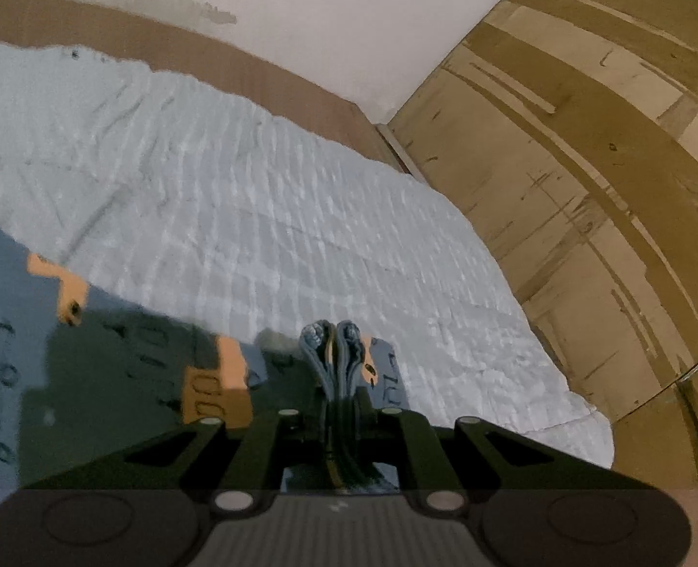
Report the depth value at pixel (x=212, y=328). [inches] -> 8.4 inches
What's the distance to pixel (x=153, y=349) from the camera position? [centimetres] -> 17.1 centimetres
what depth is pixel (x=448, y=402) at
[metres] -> 0.300 metres
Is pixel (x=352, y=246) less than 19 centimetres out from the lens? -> no
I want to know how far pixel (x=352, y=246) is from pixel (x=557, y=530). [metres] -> 0.356 metres
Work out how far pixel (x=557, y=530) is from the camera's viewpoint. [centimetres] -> 4.4 centimetres
